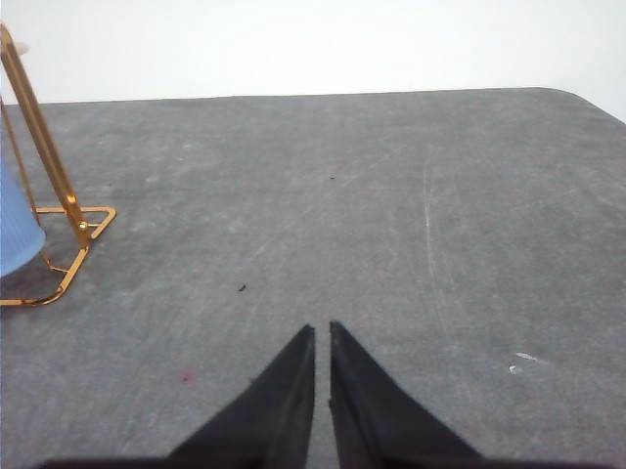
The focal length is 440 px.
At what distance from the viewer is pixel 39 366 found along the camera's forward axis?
0.840ft

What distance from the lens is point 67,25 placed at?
62.2 centimetres

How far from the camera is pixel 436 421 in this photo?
0.252ft

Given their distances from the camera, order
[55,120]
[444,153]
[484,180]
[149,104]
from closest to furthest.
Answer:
[484,180] → [444,153] → [55,120] → [149,104]

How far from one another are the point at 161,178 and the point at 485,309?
336 millimetres

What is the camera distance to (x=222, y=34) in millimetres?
631

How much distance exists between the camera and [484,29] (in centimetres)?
63.0

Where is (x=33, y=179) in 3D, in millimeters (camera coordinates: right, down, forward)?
(-298, -56, 461)

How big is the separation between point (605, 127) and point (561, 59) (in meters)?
0.165

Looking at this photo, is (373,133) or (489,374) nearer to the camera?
(489,374)

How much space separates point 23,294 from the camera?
0.309 m

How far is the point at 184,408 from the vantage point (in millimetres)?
231

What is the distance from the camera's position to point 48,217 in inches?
15.57

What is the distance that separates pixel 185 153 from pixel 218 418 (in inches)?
18.35

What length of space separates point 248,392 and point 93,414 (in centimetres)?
18.7

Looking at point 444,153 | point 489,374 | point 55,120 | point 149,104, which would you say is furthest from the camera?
point 149,104

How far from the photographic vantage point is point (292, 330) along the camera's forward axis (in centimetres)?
27.5

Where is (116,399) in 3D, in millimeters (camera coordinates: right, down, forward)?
(-109, 89, 237)

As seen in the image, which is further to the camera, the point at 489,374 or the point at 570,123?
the point at 570,123

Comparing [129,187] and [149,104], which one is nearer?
[129,187]

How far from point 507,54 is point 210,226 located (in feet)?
1.713

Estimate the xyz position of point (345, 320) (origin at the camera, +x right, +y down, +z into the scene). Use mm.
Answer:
(16, 56, 282)

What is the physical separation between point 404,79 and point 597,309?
0.477 meters
